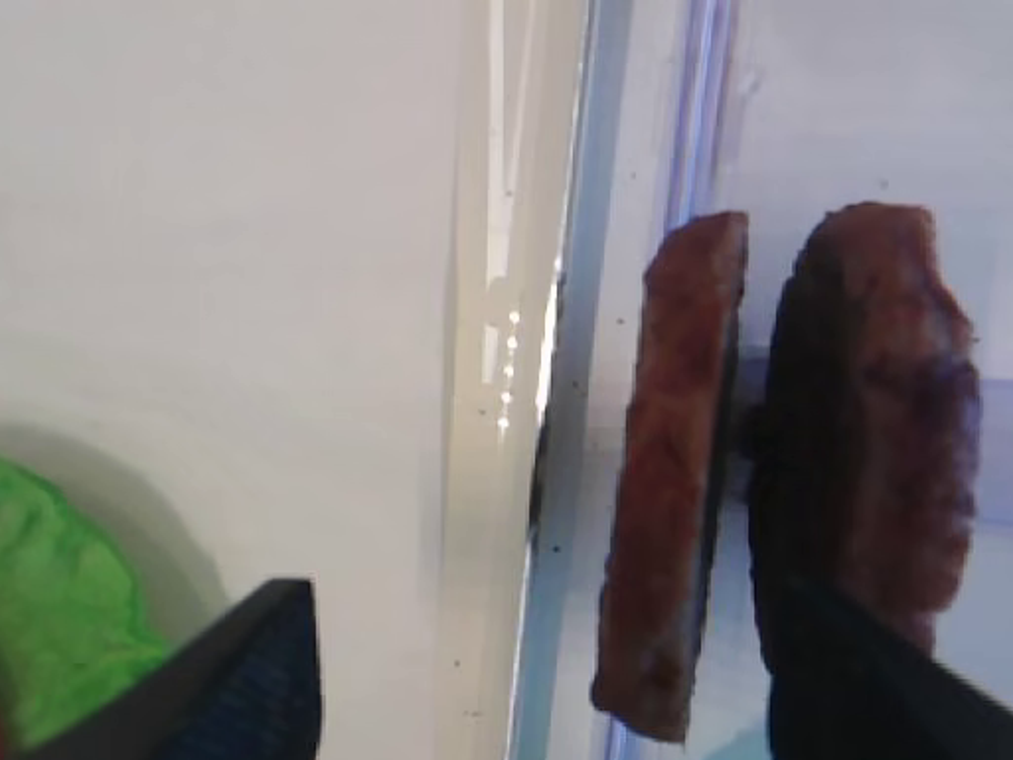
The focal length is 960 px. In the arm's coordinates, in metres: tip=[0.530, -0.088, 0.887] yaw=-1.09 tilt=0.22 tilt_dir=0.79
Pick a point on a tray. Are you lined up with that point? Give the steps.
Tray: at (502, 395)
Going straight down, the gripper lands at: (570, 480)
Gap right in the picture ≈ -0.016 m
Gap up in the picture ≈ 0.020 m
Picture right, in the arm's axes = (cos(yaw), sin(yaw)) = (cos(-1.09), sin(-1.09)) = (0.462, -0.887)
Picture up, in the arm's axes = (-sin(yaw), cos(yaw)) = (0.887, 0.462)
Move = gap right × picture right + gap up × picture up = -0.016 × (0.462, -0.887) + 0.020 × (0.887, 0.462) = (0.010, 0.023) m
New position = tip + move = (0.530, -0.088) + (0.010, 0.023) = (0.540, -0.065) m
Length of the move = √(0.010² + 0.023²) = 0.025 m
Lined up (within 0.02 m)? 0.025 ≥ 0.02, so no
